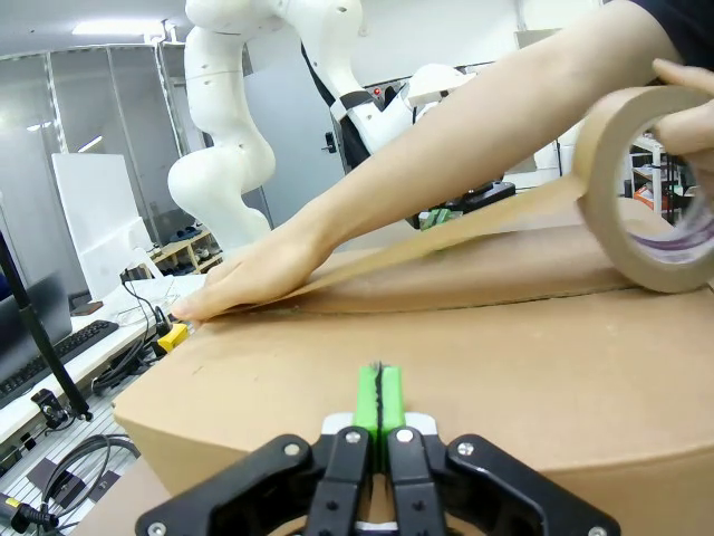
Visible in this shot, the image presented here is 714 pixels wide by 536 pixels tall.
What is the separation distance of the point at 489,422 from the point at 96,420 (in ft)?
2.561

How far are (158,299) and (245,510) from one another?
3.466ft

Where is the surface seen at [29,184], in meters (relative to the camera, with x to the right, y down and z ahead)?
(-2.187, -0.621, 1.955)

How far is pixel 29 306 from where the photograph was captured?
1.456 feet

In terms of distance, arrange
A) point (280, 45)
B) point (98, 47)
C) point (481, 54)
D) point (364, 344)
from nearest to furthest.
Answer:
point (364, 344), point (98, 47), point (481, 54), point (280, 45)

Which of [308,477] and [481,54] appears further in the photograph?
[481,54]

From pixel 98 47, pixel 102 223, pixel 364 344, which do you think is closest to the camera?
pixel 364 344

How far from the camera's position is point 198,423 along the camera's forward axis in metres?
0.173

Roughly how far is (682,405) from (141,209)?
341.0 cm

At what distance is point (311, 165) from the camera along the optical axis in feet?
12.576

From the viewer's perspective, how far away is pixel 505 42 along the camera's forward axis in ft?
10.052

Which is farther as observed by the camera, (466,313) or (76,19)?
(76,19)

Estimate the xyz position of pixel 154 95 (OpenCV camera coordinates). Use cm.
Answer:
(-179.1, -160.9, 294.3)

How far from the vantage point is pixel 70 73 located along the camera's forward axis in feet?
6.972

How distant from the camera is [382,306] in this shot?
10.04 inches

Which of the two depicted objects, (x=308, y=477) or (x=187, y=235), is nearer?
(x=308, y=477)

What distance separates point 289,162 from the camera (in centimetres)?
388.8

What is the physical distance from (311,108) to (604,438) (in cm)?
390.7

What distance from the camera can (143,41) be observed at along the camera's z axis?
280.2cm

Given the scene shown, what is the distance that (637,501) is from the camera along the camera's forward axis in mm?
101

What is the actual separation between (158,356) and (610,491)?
0.796m

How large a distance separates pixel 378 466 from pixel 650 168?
304.1cm

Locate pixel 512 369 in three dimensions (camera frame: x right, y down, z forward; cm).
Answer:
(6.7, 3.9, 16.0)
